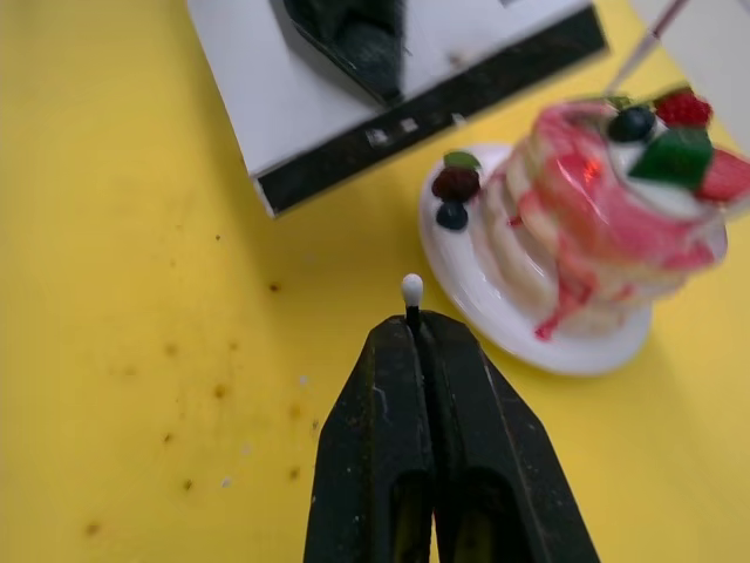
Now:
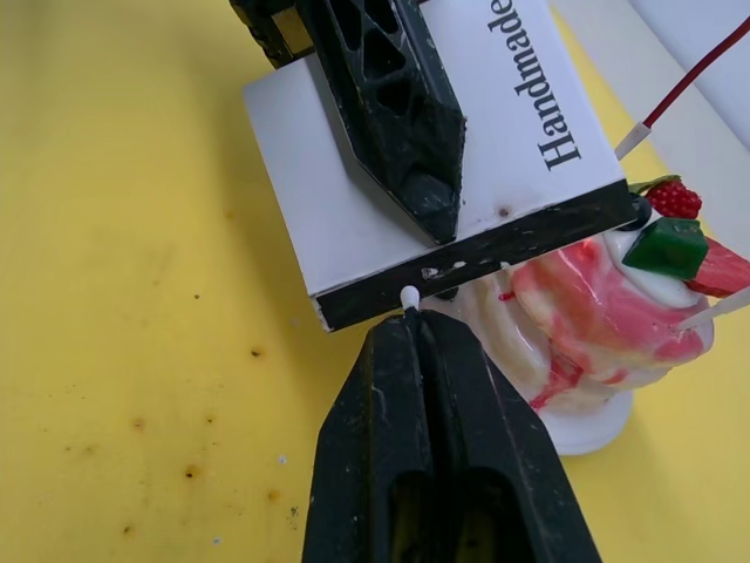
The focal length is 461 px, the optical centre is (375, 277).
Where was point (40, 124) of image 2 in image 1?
[61, 88]
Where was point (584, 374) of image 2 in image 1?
[592, 293]
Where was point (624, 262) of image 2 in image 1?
[628, 176]
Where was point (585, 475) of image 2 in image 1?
[601, 396]
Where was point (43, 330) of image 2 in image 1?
[81, 271]
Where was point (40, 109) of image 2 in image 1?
[60, 74]
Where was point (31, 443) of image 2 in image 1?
[79, 367]
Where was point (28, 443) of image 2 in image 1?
[77, 367]
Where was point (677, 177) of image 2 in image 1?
[689, 89]
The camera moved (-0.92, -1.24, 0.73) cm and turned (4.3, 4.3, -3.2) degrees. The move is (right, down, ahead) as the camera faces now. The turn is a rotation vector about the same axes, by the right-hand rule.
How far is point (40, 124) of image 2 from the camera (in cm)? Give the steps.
In image 1: (61, 88)
Lens distortion: small
Corrected for the turn = (61, 88) rotated by (-4.3, -4.3, 3.2) degrees = (29, 100)
Parallax in y = 100 - 124 = -24 px
Pixels from centre = 100 - 277 = -177 px
Depth = (focal length × move down - pixels from centre × move ahead) / parallax = (461 × (-1.24) - (-177) × 0.73) / (-24) = (-571.64 - (-129.21)) / (-24) = -442.43 / (-24) = 18.4 cm
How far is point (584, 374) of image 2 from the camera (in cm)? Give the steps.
In image 1: (592, 293)
Lens distortion: small
Corrected for the turn = (592, 293) rotated by (-4.3, -4.3, 3.2) degrees = (550, 338)
Parallax in y = 338 - 374 = -36 px
Pixels from centre = 338 - 277 = 61 px
Depth = (focal length × move down - pixels from centre × move ahead) / parallax = (461 × (-1.24) - 61 × 0.73) / (-36) = (-571.64 - 44.53) / (-36) = -616.17 / (-36) = 17.1 cm
